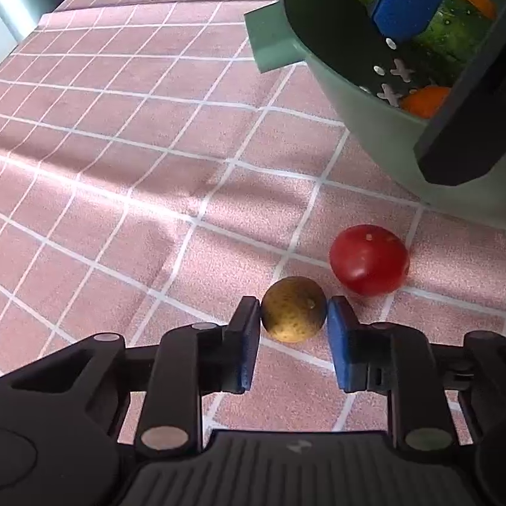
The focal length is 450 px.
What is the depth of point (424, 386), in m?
0.077
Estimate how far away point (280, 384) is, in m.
0.159
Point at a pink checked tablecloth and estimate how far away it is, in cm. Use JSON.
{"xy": [104, 172], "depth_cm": 24.1}
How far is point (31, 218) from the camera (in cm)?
24.1
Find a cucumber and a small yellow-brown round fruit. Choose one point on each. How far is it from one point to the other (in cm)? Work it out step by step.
Cucumber: at (453, 24), depth: about 16.5 cm
Small yellow-brown round fruit: at (294, 309), depth: about 14.4 cm
Difference across the image: about 12.5 cm
Depth difference = 16.5 - 14.4 = 2.1 cm
Distance = sqrt(difference across the image^2 + depth difference^2) = sqrt(12.5^2 + 2.1^2) = 12.7 cm
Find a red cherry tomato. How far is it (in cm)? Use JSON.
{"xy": [369, 259], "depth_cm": 15.7}
